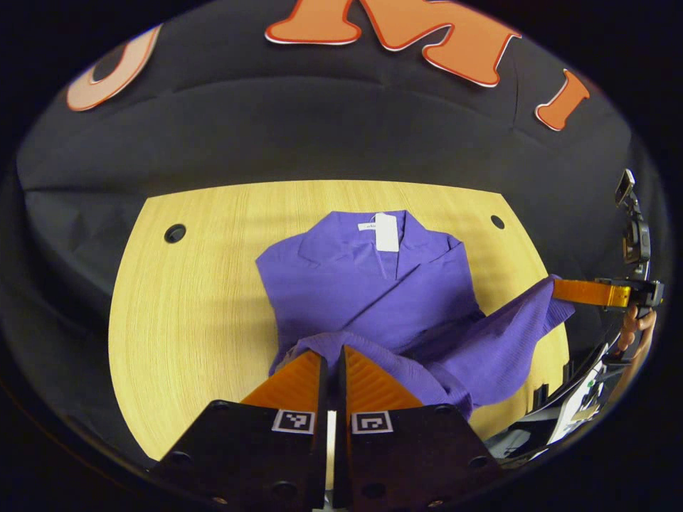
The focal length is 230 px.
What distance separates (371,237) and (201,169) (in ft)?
1.36

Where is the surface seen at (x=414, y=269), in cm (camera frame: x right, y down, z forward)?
(14.6, 3.1, 43.7)

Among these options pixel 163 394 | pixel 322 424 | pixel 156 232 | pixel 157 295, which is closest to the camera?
pixel 322 424

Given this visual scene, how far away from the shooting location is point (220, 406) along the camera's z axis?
0.06 m

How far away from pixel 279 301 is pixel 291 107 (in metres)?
0.37

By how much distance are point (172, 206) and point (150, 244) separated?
13.7 centimetres

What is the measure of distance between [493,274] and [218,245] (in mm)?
633

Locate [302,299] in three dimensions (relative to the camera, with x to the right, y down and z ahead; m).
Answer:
(-0.067, 0.084, 0.375)

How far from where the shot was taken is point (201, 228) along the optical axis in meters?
0.44

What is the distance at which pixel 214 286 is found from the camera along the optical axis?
1.231ft

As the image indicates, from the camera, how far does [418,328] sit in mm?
356

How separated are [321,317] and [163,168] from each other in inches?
19.23

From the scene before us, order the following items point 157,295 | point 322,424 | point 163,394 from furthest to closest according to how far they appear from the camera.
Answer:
point 157,295
point 163,394
point 322,424

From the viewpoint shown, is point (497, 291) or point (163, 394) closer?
point (163, 394)

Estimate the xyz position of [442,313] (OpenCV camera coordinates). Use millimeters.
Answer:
(188, 118, 378)

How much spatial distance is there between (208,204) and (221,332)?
0.35 meters

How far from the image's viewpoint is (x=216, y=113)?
26.3cm

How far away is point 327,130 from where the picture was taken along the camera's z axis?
0.36 m

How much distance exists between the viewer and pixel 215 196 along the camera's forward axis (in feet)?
1.63

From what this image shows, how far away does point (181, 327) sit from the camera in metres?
0.32

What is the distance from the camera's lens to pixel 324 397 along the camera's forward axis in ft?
0.27

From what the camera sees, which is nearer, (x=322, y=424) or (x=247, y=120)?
(x=322, y=424)

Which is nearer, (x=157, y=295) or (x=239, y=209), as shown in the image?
(x=157, y=295)
